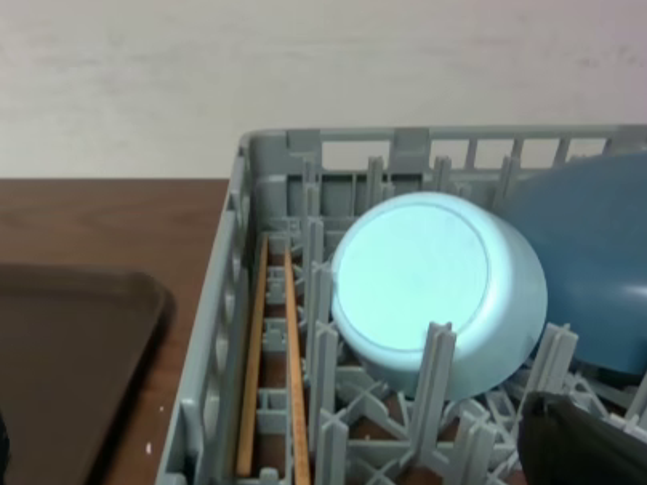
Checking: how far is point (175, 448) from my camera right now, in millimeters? ~171 millimeters
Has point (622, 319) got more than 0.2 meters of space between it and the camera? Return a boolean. true
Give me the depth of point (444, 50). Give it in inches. ~21.6 inches
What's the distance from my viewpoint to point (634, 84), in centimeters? ~57.0 centimeters
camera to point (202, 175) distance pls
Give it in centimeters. ~61.3 centimeters
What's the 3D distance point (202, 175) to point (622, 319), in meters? ~0.458 meters
